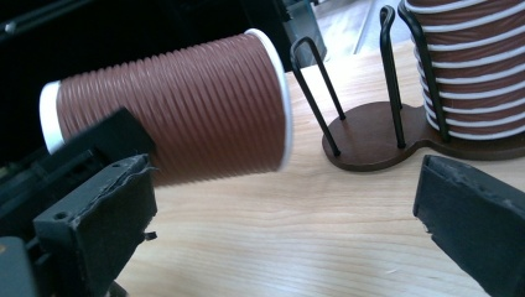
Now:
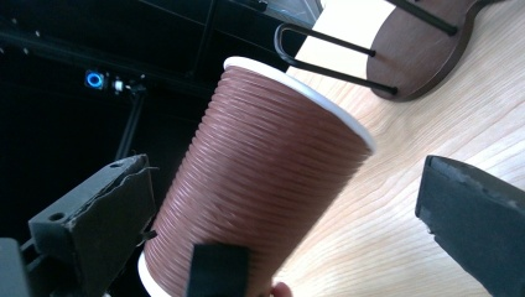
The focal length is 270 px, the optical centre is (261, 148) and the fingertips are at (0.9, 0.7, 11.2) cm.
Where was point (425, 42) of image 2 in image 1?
[380, 138]
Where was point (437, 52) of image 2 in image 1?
[382, 151]
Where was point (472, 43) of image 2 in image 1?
[405, 163]
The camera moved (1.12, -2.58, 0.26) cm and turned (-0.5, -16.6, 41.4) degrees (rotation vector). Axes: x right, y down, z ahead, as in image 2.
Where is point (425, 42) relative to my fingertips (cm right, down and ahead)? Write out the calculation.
Same point in image 1: (380, 138)
Lens distortion: small
Corrected for the turn = (380, 138) rotated by (0.5, 16.6, -41.4) degrees = (436, 13)
Disparity in y = 13 - 42 = -29 px
Pixels from centre = 13 - 148 = -135 px
Depth = (focal length * move down - pixels from centre * move ahead) / disparity = (270 * (-2.58) - (-135) * 0.26) / (-29) = (-696.6 - (-35.1)) / (-29) = -661.5 / (-29) = 22.8 cm
Right of the camera ≈ 14.0 cm
Down from the camera ≈ -9.0 cm
From the fingertips = (right, down, depth) - fingertips = (14.0, -9.0, 22.8) - (0.9, 0.7, 11.2) = (13.1, -9.7, 11.6) cm
Between the fingers? no
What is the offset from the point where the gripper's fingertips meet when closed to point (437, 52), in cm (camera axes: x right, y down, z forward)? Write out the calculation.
Same point in image 1: (382, 151)
Lens distortion: small
Corrected for the turn = (382, 151) rotated by (0.5, 16.6, -41.4) degrees = (449, 23)
Disparity in y = 23 - 52 = -29 px
Pixels from centre = 23 - 148 = -125 px
Depth = (focal length * move down - pixels from centre * move ahead) / disparity = (270 * (-2.58) - (-125) * 0.26) / (-29) = (-696.6 - (-32.5)) / (-29) = -664.1 / (-29) = 22.9 cm
Right of the camera ≈ 15.1 cm
Down from the camera ≈ -8.2 cm
From the fingertips = (right, down, depth) - fingertips = (15.1, -8.2, 22.9) - (0.9, 0.7, 11.2) = (14.2, -8.9, 11.7) cm
Between the fingers? no
